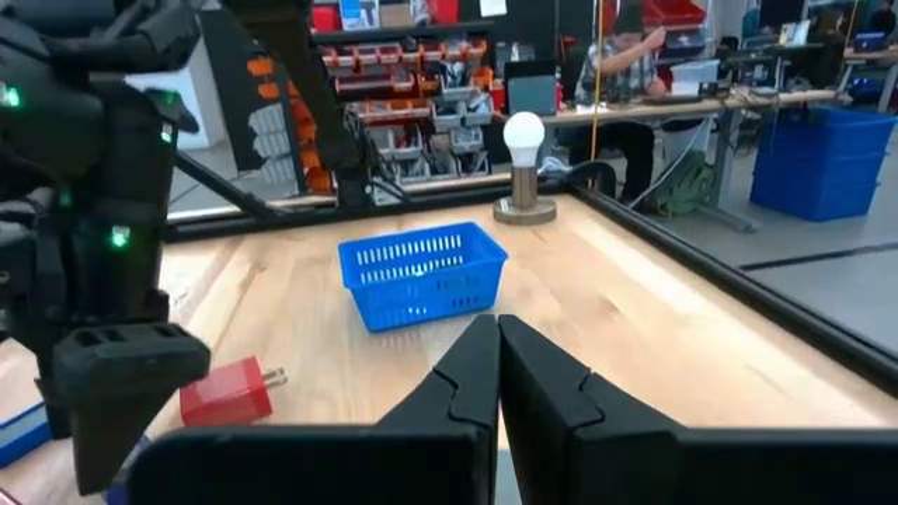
- To approach the small red rectangular block at <226, 400>, should a gripper at the image's centre head left or right in the picture?
- Left
- Would the small red rectangular block at <226, 400> have to move rightward in the picture to reach its centre?
- Yes
